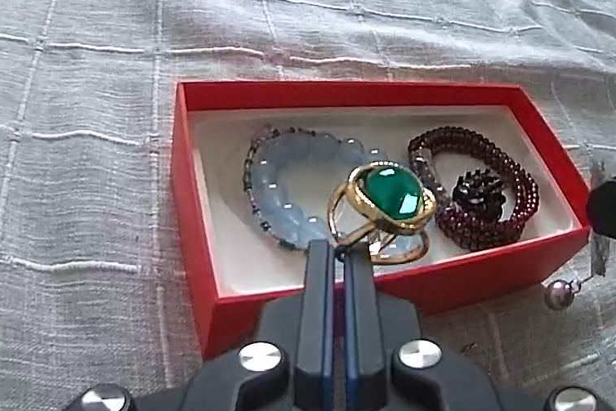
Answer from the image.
Bucketing x into two bins where bin 0 is the left half, which does the part of the red box @ 464,279 fall in, column 0 or column 1?
(A) column 1 (B) column 0
=> A
Would the centre of the photo get closer to the red box @ 464,279 if the red box @ 464,279 were nudged slightly rightward?
(A) yes (B) no
=> B
